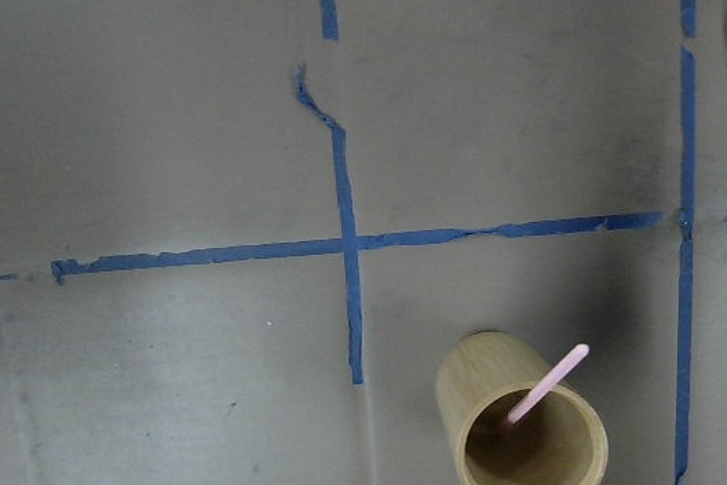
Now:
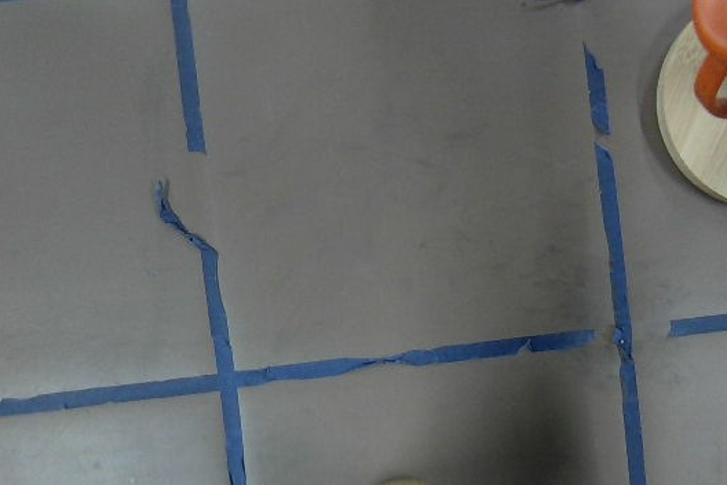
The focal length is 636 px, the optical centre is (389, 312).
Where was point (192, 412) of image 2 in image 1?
[319, 269]
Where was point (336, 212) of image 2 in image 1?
[449, 100]
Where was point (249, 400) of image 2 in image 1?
[367, 261]
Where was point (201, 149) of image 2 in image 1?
[334, 37]
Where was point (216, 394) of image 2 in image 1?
[340, 255]
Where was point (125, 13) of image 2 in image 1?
out of view
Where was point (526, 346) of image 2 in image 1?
[603, 224]
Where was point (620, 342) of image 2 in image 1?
[683, 223]
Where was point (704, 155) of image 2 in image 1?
out of view
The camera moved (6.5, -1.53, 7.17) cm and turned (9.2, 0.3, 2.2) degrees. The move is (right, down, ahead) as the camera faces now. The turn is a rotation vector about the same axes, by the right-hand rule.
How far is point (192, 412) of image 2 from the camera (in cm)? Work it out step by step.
Match in image 1: (319, 269)
Lens distortion: small
Corrected for the turn = (319, 269) rotated by (-9.2, -0.3, -2.2) degrees = (316, 374)
Parallax in x = 316 - 192 = 124 px
Pixels from centre = 316 - 389 = -73 px
Depth = (focal length × move right - pixels from centre × move ahead) / parallax = (636 × 6.5 - (-73) × 7.17) / 124 = (4134 - (-523.41)) / 124 = 4657.41 / 124 = 37.6 cm
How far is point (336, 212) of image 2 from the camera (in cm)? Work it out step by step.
Match in image 1: (449, 100)
Lens distortion: small
Corrected for the turn = (449, 100) rotated by (-9.2, -0.3, -2.2) degrees = (437, 207)
Parallax in x = 437 - 336 = 101 px
Pixels from centre = 437 - 389 = 48 px
Depth = (focal length × move right - pixels from centre × move ahead) / parallax = (636 × 6.5 - 48 × 7.17) / 101 = (4134 - 344.16) / 101 = 3789.84 / 101 = 37.5 cm
